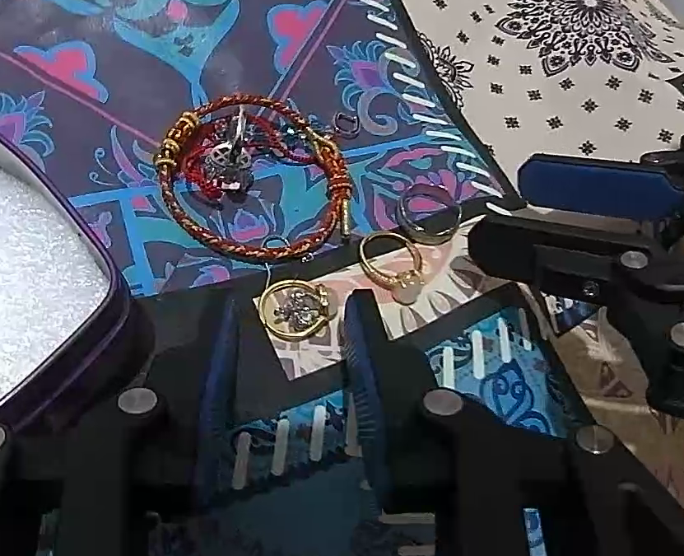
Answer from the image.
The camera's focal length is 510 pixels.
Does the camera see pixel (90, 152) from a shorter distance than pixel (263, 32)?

yes

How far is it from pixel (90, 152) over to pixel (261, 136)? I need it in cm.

5.8 cm

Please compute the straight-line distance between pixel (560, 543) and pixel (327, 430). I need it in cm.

7.1 cm

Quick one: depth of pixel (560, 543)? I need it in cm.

6.6 cm

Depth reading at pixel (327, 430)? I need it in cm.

12.7 cm

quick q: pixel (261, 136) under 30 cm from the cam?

yes

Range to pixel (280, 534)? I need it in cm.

10.9 cm

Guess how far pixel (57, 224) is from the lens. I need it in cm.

10.4 cm

